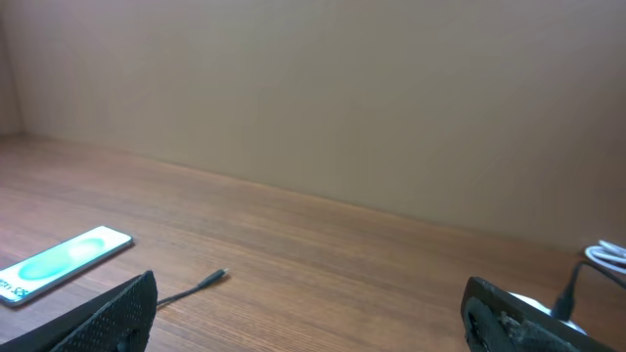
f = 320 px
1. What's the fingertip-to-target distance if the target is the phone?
I'd put it at 42.1 cm.
